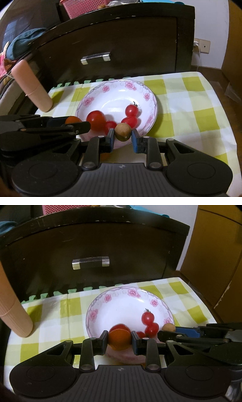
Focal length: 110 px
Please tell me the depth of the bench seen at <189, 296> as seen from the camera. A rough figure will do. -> 31 centimetres
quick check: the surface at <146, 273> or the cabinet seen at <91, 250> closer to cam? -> the cabinet seen at <91, 250>
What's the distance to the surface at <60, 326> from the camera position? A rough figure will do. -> 22 centimetres
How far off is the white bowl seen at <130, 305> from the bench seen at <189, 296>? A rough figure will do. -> 20 centimetres
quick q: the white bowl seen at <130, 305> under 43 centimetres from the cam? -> yep
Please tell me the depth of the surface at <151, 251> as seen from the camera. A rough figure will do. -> 27 centimetres
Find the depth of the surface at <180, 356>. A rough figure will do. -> 6 centimetres
